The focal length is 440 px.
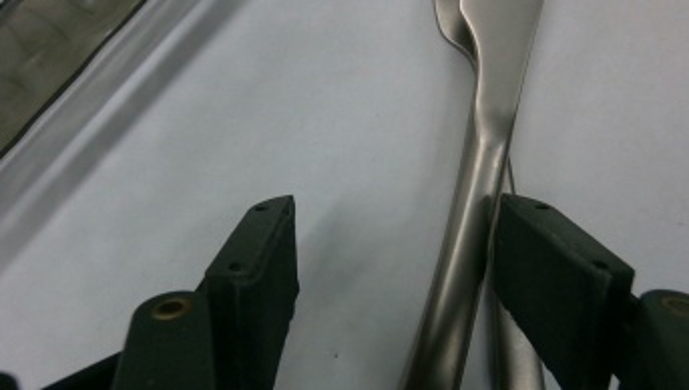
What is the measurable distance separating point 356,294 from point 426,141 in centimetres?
4.7

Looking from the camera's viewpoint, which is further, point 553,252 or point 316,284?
point 316,284

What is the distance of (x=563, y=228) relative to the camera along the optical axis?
7.7cm

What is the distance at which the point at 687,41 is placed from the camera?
120 millimetres

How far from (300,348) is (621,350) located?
7.9cm

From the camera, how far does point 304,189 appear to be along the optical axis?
0.124m

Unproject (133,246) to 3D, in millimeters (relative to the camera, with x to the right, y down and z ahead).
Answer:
(-60, 15, 126)

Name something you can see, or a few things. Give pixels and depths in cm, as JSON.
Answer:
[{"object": "steel fork", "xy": [483, 107], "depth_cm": 10.8}]

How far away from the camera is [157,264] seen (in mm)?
124

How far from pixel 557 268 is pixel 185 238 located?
0.317 ft

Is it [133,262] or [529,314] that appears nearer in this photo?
[529,314]

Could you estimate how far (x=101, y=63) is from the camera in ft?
0.441

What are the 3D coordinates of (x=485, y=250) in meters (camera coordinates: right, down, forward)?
(0.037, 0.014, 0.112)

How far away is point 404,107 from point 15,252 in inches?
4.72

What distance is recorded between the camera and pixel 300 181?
0.408 ft

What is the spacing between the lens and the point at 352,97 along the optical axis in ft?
0.415

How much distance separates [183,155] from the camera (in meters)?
0.128
